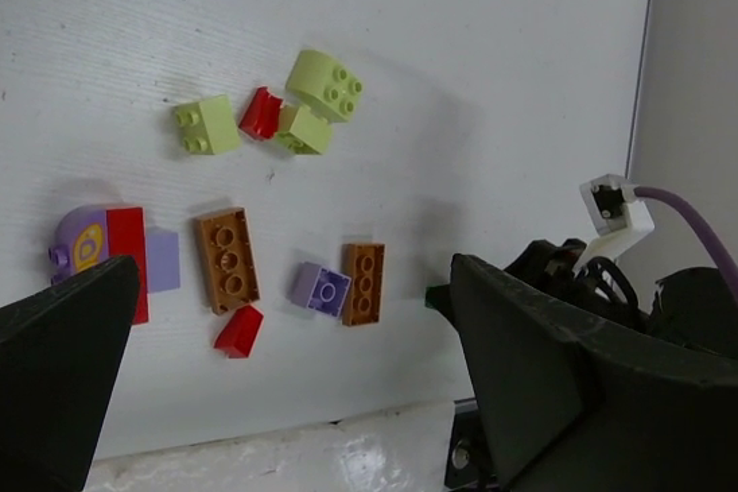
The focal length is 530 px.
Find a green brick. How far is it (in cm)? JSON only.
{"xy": [305, 134], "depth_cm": 34.0}
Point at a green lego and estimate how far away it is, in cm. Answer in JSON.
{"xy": [323, 85], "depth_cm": 36.0}
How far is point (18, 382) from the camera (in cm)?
9.2
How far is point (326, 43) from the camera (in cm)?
38.2
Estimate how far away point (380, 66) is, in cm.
41.6
